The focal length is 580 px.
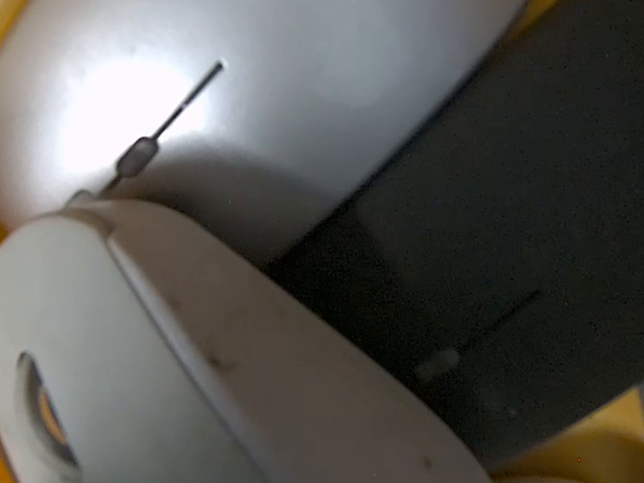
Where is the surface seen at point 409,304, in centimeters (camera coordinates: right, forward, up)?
(1.5, 10.5, -1.0)

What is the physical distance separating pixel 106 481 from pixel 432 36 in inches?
3.14

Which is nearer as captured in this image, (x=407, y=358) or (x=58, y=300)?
(x=58, y=300)

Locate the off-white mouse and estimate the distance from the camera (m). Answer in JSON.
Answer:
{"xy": [218, 441], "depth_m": 0.078}

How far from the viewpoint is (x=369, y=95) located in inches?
3.69

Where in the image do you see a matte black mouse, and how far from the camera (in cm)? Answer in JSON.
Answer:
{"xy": [590, 193], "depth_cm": 9.7}

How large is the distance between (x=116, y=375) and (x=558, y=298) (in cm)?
7.4

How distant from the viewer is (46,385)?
8.5 centimetres

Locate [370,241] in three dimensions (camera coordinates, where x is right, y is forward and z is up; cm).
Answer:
(0.8, 10.2, 0.0)

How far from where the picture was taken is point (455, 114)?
0.10 meters

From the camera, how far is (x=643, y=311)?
10.2 centimetres

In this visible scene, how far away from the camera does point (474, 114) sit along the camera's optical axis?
95 millimetres

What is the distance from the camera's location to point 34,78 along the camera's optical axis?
0.09 metres

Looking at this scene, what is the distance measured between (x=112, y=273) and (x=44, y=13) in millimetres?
43

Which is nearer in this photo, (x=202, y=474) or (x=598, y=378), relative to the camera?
(x=202, y=474)

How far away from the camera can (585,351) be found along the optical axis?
0.345ft

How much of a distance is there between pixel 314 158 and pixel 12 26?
0.05m

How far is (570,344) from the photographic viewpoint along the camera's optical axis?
105 mm
